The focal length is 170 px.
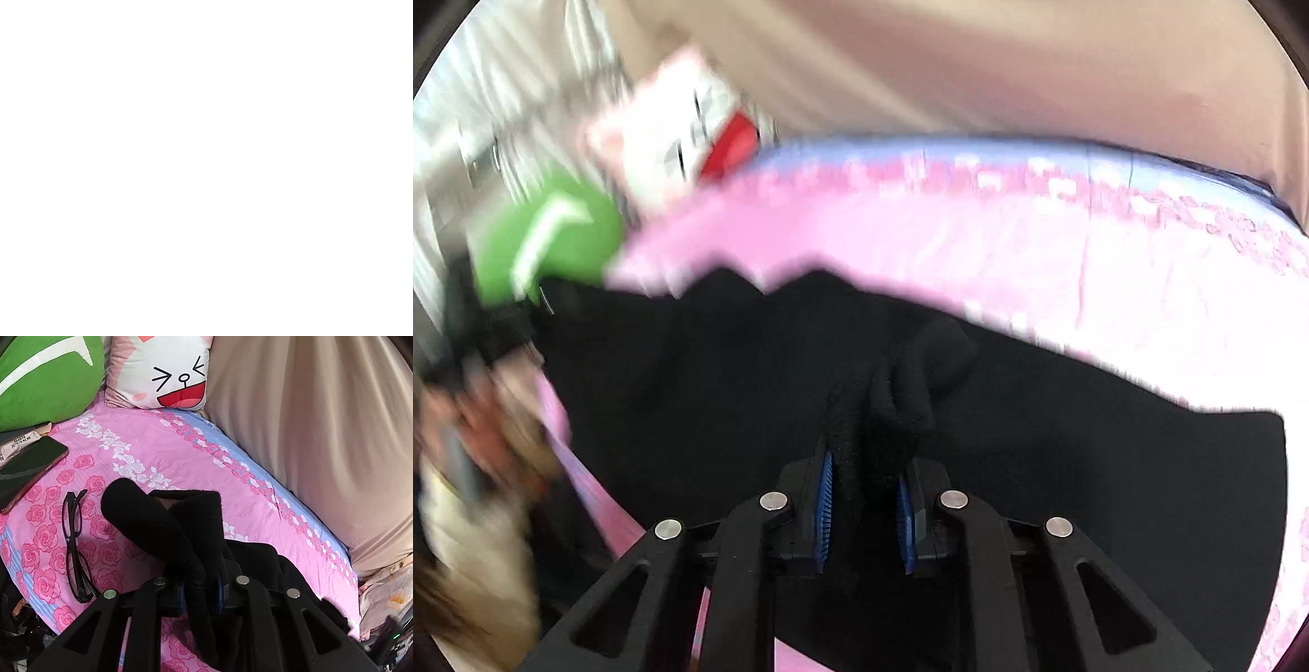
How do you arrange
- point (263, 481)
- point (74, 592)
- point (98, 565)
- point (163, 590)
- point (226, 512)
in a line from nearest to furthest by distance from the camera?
point (163, 590) → point (74, 592) → point (98, 565) → point (226, 512) → point (263, 481)

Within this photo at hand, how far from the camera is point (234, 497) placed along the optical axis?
373 mm

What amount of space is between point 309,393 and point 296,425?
11.7 cm

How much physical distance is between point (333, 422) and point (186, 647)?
1.959 feet

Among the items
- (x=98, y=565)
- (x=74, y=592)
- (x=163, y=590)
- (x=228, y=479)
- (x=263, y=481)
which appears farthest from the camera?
(x=263, y=481)

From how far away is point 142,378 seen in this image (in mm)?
347

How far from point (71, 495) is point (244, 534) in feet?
0.966

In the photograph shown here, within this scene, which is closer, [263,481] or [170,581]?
[170,581]

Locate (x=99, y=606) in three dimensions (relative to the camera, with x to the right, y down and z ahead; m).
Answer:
(-0.047, 0.046, 0.053)

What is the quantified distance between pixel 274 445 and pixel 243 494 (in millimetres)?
257

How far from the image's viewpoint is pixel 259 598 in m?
0.065

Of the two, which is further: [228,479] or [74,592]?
[228,479]

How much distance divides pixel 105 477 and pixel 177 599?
22.0 cm

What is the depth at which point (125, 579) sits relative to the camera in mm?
146

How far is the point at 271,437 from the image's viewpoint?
0.507 m

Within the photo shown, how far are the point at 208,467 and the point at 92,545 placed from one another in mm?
314

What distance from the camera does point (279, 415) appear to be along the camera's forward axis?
17.30 inches

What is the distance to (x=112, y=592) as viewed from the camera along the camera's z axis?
0.064 metres

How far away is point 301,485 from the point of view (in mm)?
541

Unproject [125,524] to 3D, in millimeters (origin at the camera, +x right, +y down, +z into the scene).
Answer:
(-36, 9, 67)

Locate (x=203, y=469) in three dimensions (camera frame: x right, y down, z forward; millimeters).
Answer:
(-7, -79, 378)

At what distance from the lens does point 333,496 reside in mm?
469
